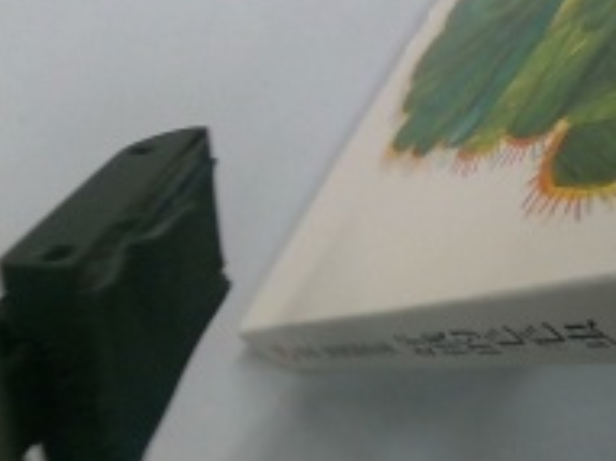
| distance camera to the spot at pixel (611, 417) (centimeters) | 14.8 |
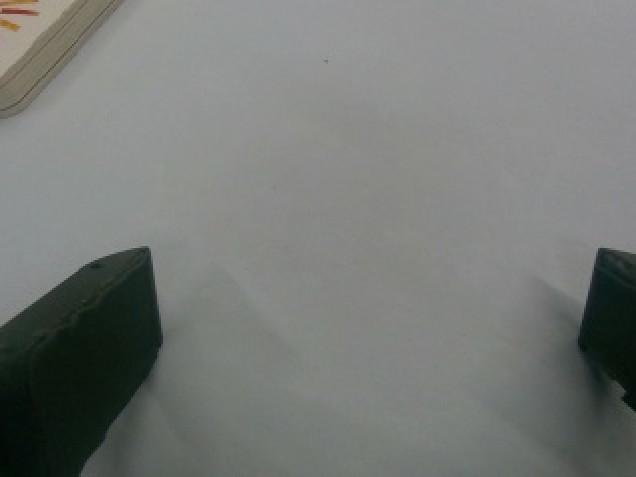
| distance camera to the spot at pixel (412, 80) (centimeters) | 13.0 |
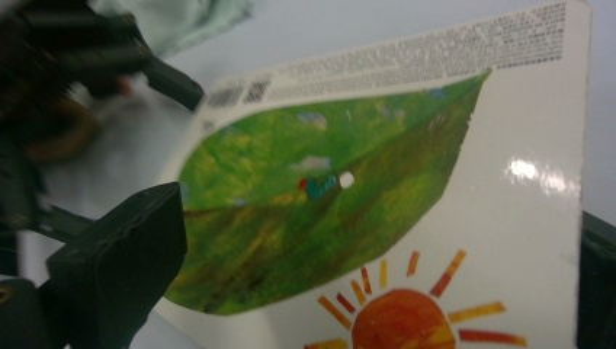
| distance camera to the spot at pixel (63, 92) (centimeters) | 17.8 |
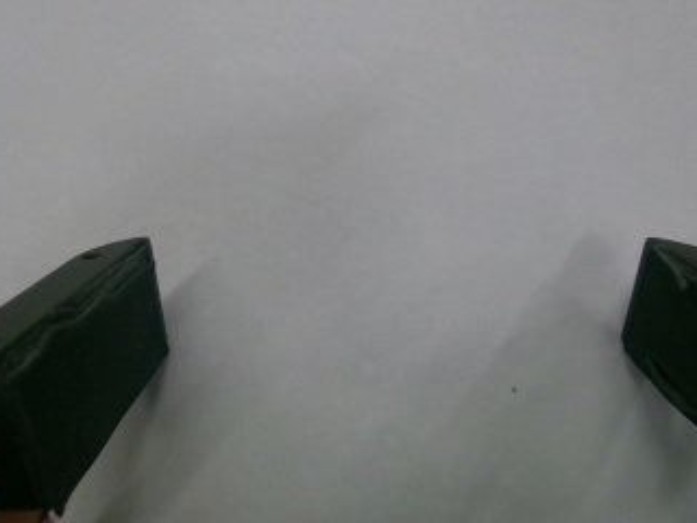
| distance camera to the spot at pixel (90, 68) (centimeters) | 12.9 |
